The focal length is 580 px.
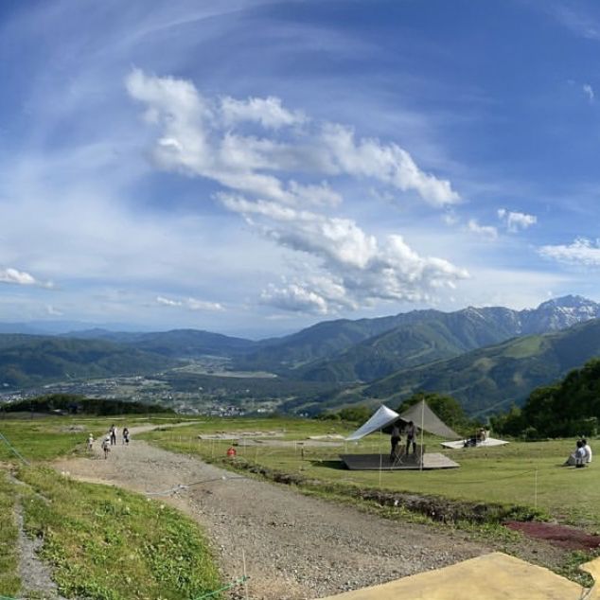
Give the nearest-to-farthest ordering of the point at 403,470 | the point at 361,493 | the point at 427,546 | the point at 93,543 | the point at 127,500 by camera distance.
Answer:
the point at 93,543, the point at 427,546, the point at 127,500, the point at 361,493, the point at 403,470

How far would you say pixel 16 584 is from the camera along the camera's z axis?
1324cm

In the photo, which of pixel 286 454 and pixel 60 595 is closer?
pixel 60 595

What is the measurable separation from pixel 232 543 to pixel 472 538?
30.9 ft

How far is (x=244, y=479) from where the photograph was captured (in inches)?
1526

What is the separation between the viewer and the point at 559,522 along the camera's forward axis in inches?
870

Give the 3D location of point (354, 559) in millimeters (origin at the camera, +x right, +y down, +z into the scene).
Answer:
(1926, 9196, 20359)

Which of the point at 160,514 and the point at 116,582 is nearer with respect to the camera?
the point at 116,582

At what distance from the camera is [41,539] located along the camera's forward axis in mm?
16578

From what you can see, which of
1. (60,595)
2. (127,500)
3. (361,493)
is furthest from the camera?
(361,493)

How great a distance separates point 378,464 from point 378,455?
224cm

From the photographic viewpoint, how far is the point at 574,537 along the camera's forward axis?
799 inches

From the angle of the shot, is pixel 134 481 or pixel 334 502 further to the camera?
pixel 134 481

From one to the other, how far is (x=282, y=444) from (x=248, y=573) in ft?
157

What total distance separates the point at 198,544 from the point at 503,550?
36.2 ft

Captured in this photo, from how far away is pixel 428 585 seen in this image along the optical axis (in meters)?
15.3

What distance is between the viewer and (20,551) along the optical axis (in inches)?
610

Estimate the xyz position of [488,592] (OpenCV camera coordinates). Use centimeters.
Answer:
(475, 737, 1447)

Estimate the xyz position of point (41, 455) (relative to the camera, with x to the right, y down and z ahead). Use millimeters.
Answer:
(-22826, 13729, 50719)

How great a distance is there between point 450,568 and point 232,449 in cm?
3932

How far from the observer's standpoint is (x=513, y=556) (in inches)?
725

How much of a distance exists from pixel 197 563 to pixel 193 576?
1584mm

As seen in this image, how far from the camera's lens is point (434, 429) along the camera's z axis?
4197cm
